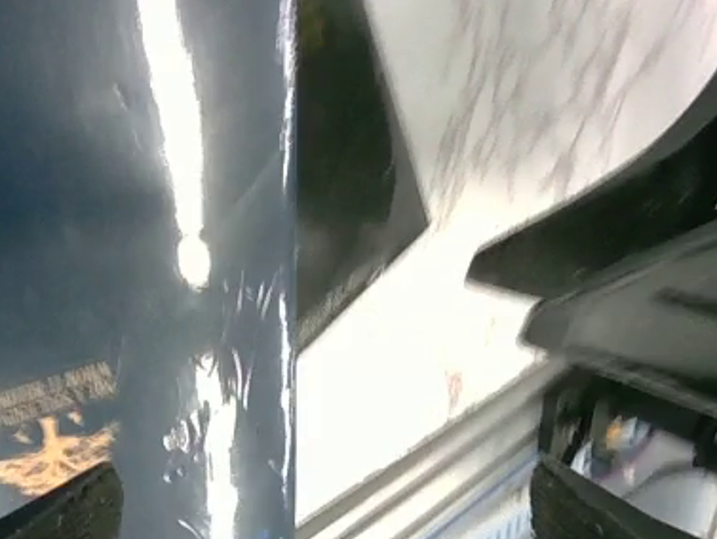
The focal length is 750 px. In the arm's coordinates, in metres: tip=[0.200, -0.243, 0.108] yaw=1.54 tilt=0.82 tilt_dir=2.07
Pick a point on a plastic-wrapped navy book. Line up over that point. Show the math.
Plastic-wrapped navy book: pixel (2, 223)
Going straight down, the gripper lands at: (149, 364)
Offset right in the picture ≈ -0.029 m
Offset up in the picture ≈ 0.043 m
Picture right, in the arm's axes = (cos(yaw), sin(yaw)) = (cos(1.54), sin(1.54)) = (0.031, 1.000)
Picture up, in the arm's axes = (-sin(yaw), cos(yaw)) = (-1.000, 0.031)
Move = offset right × picture right + offset up × picture up = -0.029 × (0.031, 1.000) + 0.043 × (-1.000, 0.031) = (-0.044, -0.028) m
Target = tip + move = (0.200, -0.243) + (-0.044, -0.028) = (0.156, -0.271) m
Distance to move = √((-0.044)² + (-0.028)²) = 0.052 m
Lined up to begin with (within 0.02 m)? 0.052 ≥ 0.02, so no
